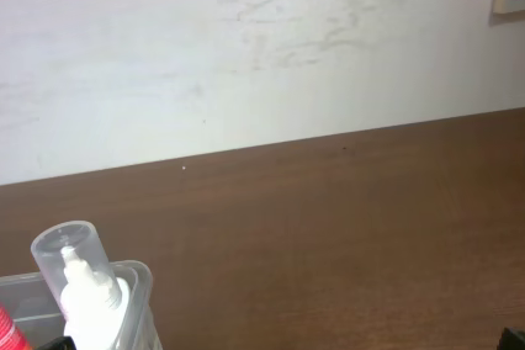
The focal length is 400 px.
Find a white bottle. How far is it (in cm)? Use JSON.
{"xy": [94, 297], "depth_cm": 20.2}
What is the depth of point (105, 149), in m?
0.61
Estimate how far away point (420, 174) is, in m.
0.49
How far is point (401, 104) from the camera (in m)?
0.61
